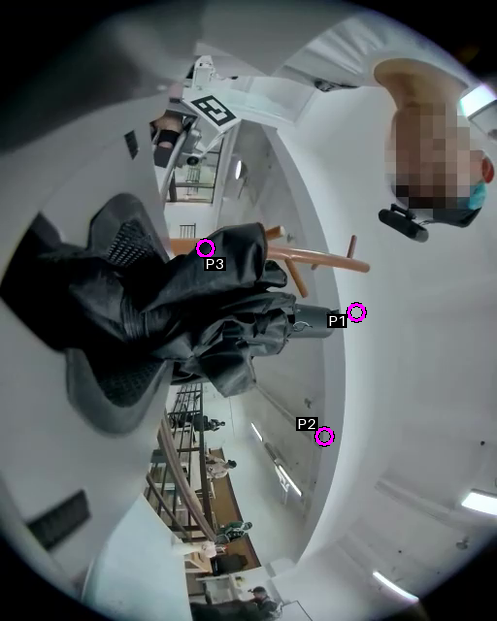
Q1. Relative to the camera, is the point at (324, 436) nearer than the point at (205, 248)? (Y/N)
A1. N

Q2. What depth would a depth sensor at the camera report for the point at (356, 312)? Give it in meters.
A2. The point at (356, 312) sits about 1.12 meters away.

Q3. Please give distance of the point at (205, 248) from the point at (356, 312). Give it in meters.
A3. It's about 1.44 meters.

